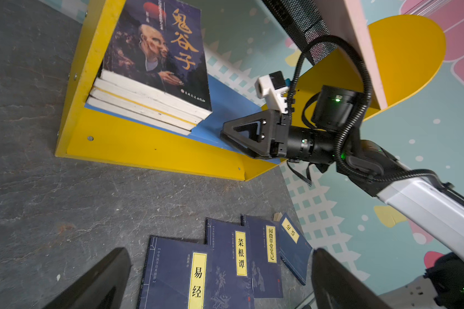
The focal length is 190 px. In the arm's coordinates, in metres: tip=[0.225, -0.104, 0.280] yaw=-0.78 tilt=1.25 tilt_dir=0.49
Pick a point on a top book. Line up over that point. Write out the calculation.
Top book: at (153, 60)
Going straight down, the gripper lands at: (82, 294)
Error right in the picture ≈ -0.052 m (as if seen from straight overhead; perspective puts the point's pixel right of the landing spot)
Error up in the picture ≈ 0.224 m
Picture right, in the arm's axes = (cos(yaw), sin(yaw)) = (cos(-0.78), sin(-0.78)) = (0.711, -0.703)
Picture up, in the arm's axes = (-sin(yaw), cos(yaw)) = (0.703, 0.711)
Move = error right × picture right + error up × picture up = -0.052 × (0.711, -0.703) + 0.224 × (0.703, 0.711) = (0.120, 0.196) m
New position = tip + move = (0.225, -0.104) + (0.120, 0.196) = (0.345, 0.092) m
Length of the move = √(0.120² + 0.196²) = 0.230 m
Lined up before the move (within 0.02 m)? 0.230 ≥ 0.02, so no
